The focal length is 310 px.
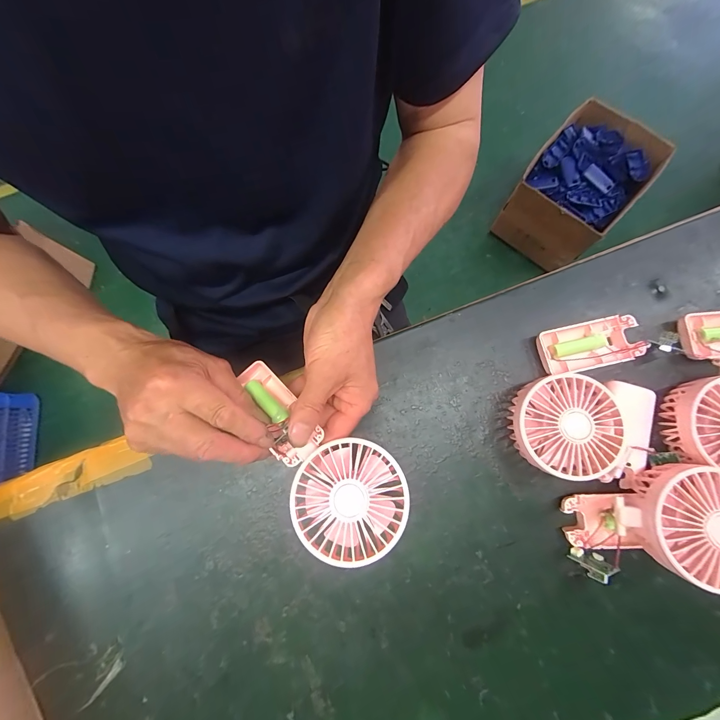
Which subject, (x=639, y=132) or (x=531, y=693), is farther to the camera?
(x=639, y=132)

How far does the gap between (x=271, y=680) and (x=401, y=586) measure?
0.448 ft

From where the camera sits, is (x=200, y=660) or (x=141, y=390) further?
(x=200, y=660)

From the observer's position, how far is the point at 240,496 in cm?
29.9

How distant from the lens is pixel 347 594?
283mm

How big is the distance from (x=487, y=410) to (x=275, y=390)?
8.14 inches

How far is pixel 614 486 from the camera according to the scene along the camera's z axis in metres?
0.291

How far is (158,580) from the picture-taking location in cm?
28.5

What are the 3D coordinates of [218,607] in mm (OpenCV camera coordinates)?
(-128, 223, 282)

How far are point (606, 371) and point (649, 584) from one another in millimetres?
196

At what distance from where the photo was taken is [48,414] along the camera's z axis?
1.038 metres

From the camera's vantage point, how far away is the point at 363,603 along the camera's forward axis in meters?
0.282

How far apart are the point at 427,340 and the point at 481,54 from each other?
24.3 centimetres

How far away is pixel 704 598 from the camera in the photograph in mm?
279

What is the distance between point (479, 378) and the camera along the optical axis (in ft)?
1.033

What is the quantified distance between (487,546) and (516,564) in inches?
1.13

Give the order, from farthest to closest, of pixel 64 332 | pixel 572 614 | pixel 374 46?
pixel 572 614, pixel 64 332, pixel 374 46

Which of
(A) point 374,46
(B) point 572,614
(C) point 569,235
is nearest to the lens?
(A) point 374,46

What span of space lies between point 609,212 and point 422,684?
1134 millimetres

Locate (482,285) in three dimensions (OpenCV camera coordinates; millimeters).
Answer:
(479, -289, 1214)

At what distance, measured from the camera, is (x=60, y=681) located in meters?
0.273

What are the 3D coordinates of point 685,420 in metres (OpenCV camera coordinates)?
(0.286, 0.053, 0.274)

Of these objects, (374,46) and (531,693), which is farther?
(531,693)
